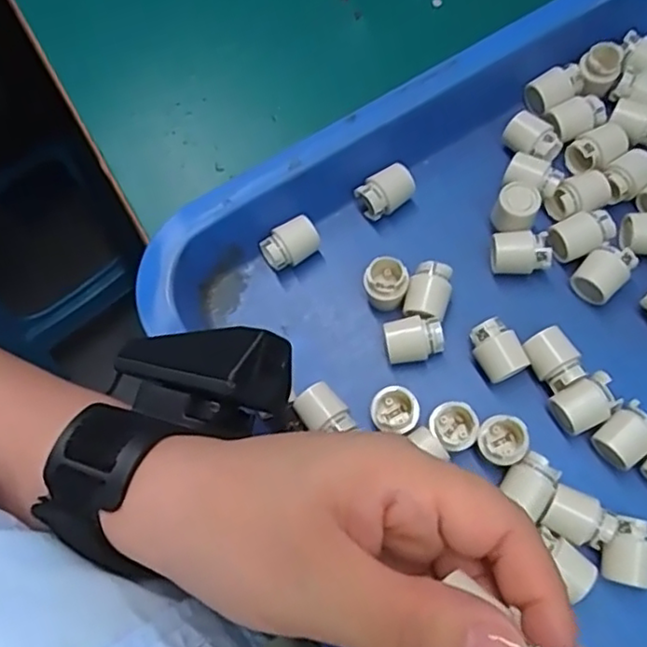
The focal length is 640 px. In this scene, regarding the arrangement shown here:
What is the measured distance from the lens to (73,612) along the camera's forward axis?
0.581 feet

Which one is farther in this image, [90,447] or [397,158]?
[397,158]

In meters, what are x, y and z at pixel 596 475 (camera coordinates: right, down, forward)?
(0.123, 0.069, 0.289)

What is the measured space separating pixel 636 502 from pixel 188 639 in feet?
0.654

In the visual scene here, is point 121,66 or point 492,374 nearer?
point 492,374

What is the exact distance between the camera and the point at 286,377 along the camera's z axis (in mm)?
238

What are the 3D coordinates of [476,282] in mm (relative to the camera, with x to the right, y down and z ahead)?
(79, -21, 332)

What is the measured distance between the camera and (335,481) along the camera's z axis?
176 millimetres

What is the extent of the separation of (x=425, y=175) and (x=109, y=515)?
244 millimetres

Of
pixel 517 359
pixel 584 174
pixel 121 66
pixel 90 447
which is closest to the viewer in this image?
pixel 90 447

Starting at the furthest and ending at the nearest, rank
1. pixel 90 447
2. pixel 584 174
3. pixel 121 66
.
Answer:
pixel 121 66
pixel 584 174
pixel 90 447

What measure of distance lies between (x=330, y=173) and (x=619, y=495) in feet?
0.667

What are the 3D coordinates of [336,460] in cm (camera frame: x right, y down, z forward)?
(0.4, 3.8, 18.0)

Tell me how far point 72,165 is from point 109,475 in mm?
646

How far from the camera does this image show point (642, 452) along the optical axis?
282 millimetres

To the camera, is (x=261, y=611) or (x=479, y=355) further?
(x=479, y=355)

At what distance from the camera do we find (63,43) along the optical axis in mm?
573

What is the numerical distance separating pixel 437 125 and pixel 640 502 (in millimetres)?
210

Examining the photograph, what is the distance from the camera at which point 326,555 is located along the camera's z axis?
0.553ft

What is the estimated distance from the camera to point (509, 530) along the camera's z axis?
17.2 cm

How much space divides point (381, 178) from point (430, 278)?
0.064m

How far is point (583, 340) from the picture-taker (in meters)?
0.317

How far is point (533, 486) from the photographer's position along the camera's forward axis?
27.4 centimetres
